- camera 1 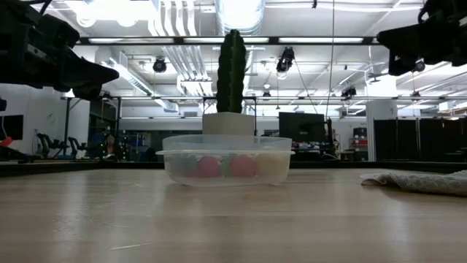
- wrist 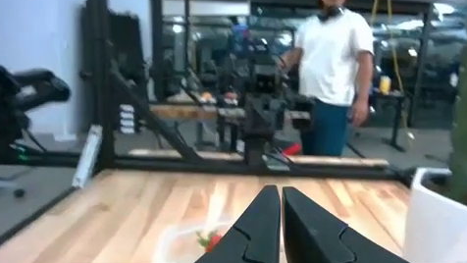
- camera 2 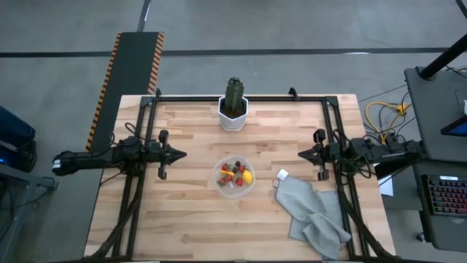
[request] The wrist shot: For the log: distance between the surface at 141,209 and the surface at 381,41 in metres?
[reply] 4.57 meters
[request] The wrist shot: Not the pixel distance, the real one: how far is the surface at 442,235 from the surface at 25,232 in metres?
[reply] 0.57 meters
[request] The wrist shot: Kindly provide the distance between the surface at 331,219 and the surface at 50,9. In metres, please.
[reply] 4.51 meters
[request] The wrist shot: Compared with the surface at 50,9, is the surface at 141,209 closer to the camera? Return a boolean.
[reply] True
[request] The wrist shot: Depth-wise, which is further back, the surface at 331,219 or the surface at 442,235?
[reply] The surface at 442,235
